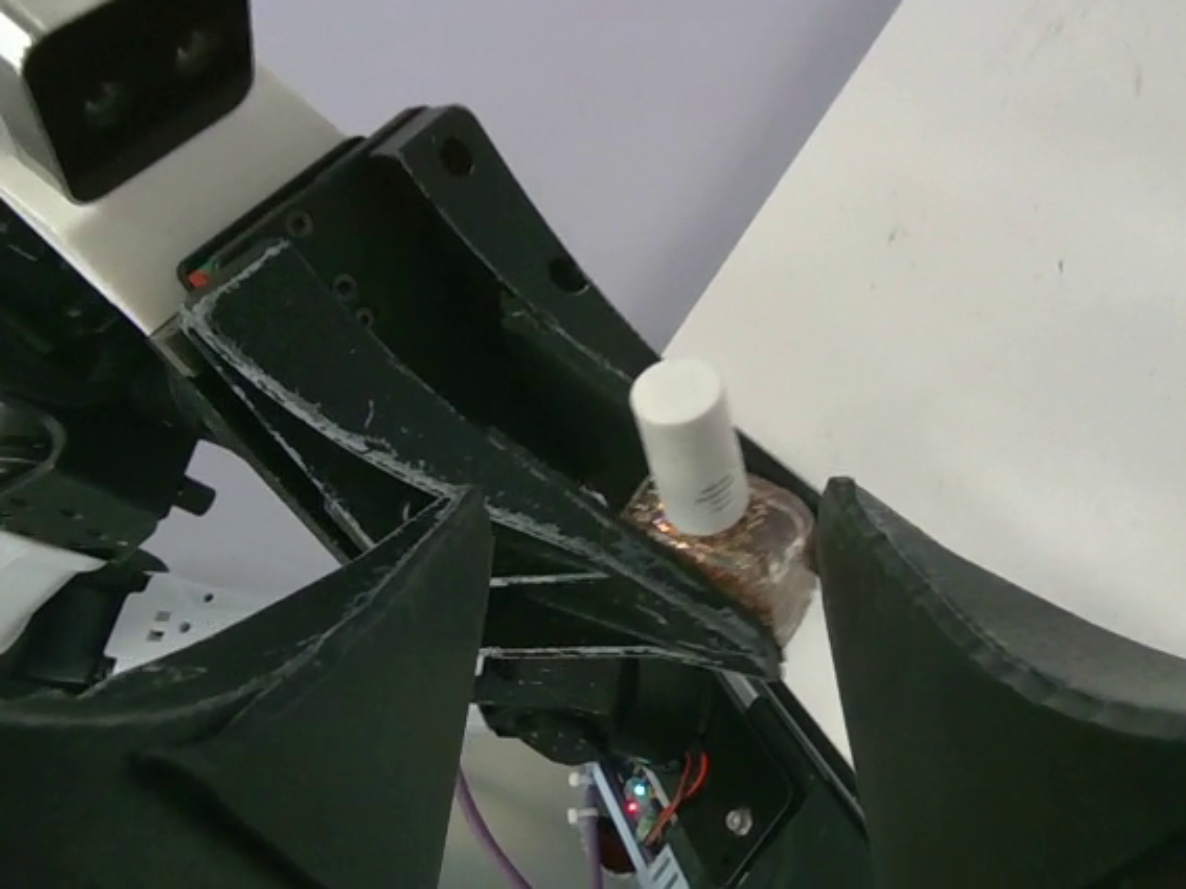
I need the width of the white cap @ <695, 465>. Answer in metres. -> 0.015
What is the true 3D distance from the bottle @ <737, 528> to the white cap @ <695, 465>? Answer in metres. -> 0.022
